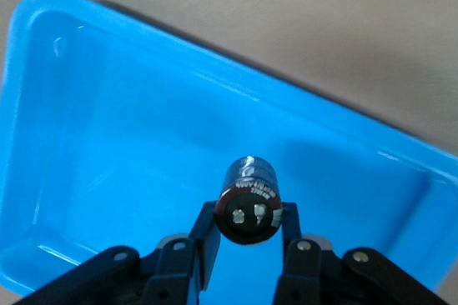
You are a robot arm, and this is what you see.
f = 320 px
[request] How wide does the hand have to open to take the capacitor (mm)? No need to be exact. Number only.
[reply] 28
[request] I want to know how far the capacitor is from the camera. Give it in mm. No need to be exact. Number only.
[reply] 144
